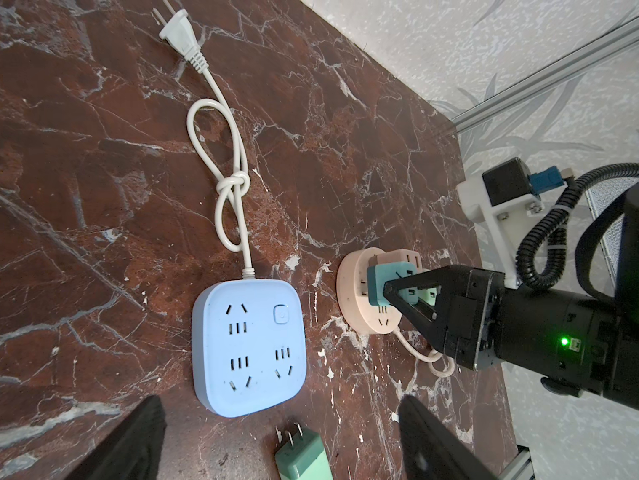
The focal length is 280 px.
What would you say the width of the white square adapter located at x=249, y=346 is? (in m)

Close to 0.10 meters.

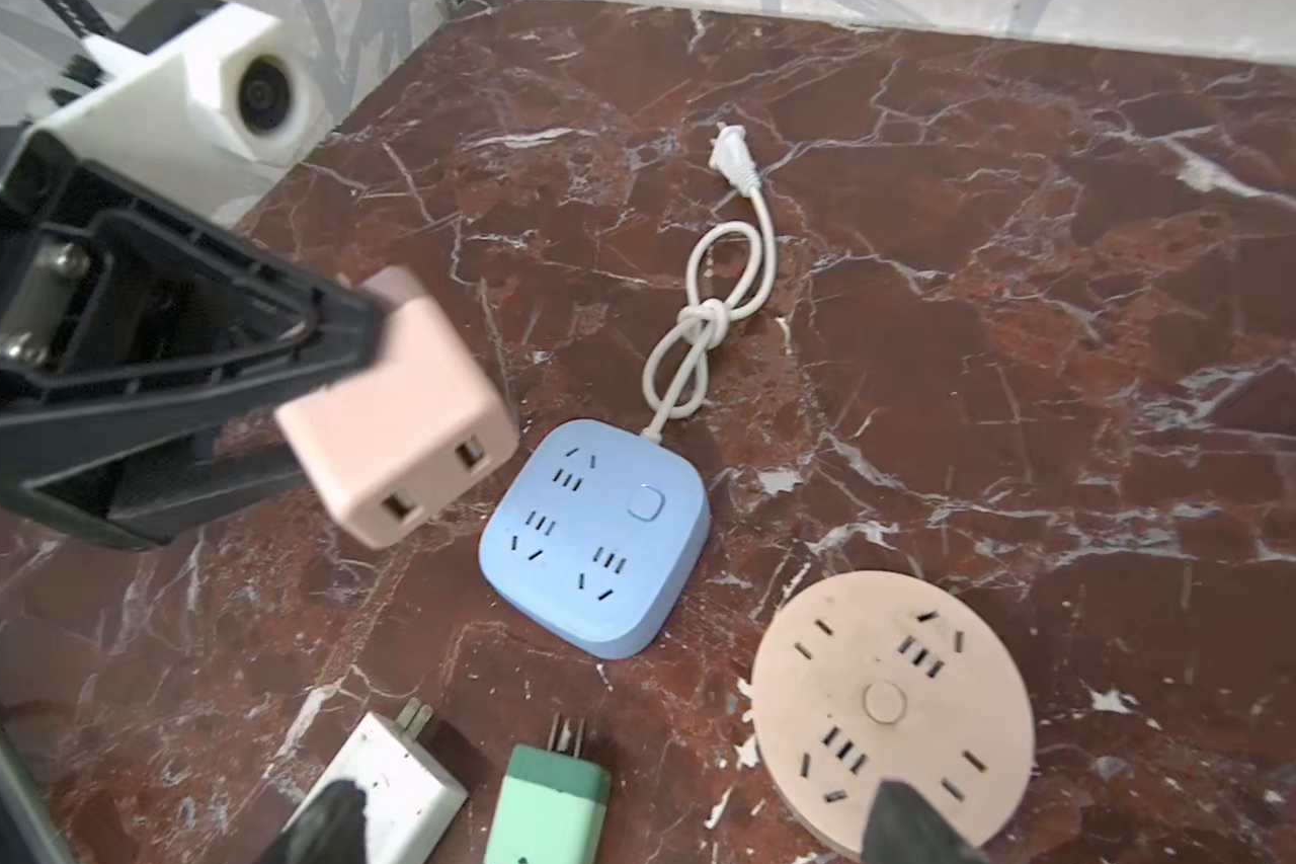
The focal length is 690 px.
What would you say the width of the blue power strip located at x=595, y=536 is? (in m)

Close to 0.10 meters.

